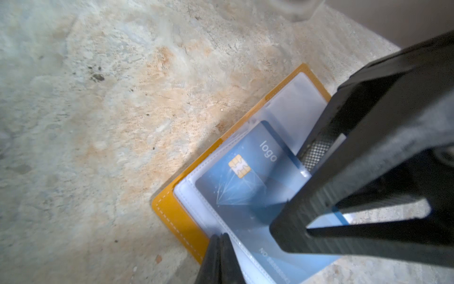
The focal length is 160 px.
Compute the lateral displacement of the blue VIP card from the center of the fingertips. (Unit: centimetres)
right by 2.4

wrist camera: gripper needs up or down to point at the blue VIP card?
up

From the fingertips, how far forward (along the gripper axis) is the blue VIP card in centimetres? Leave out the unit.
1.5

